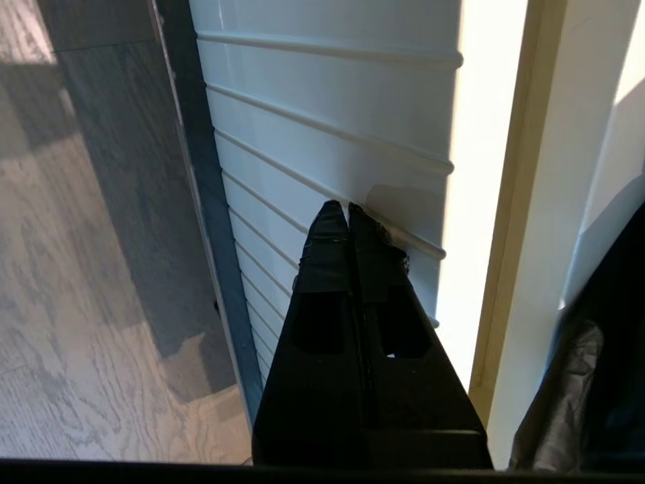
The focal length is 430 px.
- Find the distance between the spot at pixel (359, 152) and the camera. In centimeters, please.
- 13.1 centimetres
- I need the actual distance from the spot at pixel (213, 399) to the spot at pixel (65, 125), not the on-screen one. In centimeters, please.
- 43.3 centimetres
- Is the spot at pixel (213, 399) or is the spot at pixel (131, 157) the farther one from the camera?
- The spot at pixel (213, 399)
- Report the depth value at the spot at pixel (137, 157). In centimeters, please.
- 45.0 centimetres
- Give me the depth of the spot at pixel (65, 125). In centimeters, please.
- 40.1 centimetres
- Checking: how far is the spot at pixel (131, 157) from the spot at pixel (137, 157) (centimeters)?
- 0.6 centimetres
